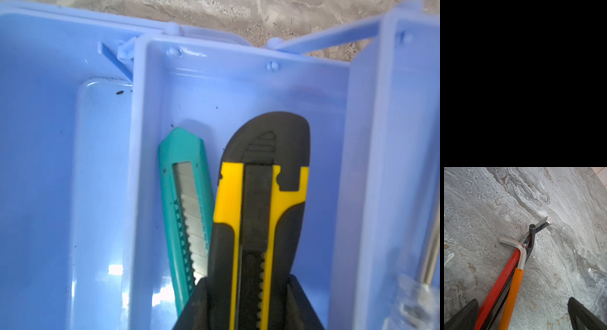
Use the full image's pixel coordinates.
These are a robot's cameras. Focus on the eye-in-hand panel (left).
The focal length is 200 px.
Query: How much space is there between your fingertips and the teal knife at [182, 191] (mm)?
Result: about 52mm
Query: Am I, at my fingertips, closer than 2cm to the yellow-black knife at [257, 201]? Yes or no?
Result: no
